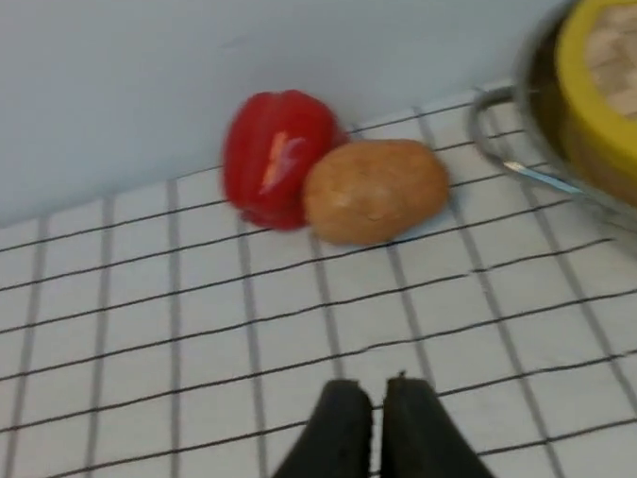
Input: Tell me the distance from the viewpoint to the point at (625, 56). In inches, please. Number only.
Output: 17.3
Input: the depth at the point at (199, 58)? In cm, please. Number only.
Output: 56.4
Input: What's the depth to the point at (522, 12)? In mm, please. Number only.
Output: 590
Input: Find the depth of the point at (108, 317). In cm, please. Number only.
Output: 53.4
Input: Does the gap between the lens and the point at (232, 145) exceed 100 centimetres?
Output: No.
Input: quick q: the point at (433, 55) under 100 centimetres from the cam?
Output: Yes.
